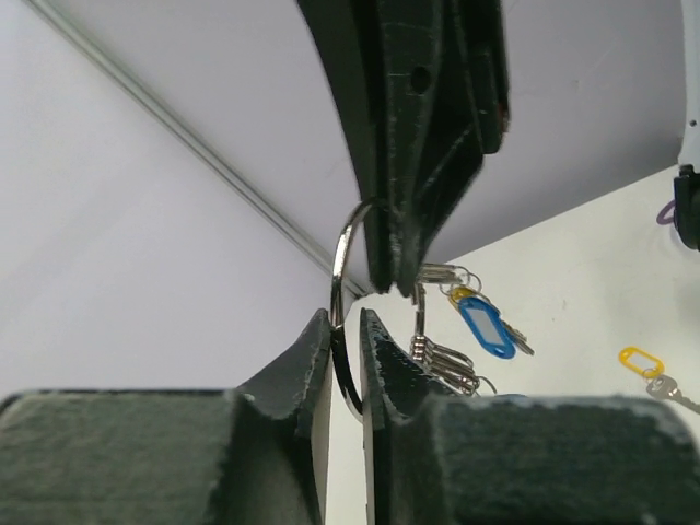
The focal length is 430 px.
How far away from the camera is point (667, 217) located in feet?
1.749

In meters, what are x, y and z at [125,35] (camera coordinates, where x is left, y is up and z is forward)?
(0.424, 0.435, 0.797)

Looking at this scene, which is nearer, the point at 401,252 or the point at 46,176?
the point at 401,252

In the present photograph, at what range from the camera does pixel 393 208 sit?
0.545ft

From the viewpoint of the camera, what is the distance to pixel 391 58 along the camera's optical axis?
0.150 meters

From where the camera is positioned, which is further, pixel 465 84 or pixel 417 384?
pixel 465 84

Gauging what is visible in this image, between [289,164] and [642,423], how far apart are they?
892mm

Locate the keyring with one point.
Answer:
[342, 263]

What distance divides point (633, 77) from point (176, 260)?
79.8 cm

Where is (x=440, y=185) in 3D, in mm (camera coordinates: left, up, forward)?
(-40, 36, 189)

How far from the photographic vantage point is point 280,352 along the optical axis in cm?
90.8

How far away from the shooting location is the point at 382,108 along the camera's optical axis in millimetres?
161

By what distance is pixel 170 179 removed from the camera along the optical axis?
87.1cm

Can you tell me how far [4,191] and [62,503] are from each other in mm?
847

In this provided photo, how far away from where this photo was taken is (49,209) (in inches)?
27.92

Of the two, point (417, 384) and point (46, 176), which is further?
point (46, 176)

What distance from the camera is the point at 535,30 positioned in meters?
0.568

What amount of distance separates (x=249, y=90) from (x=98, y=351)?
52.3cm
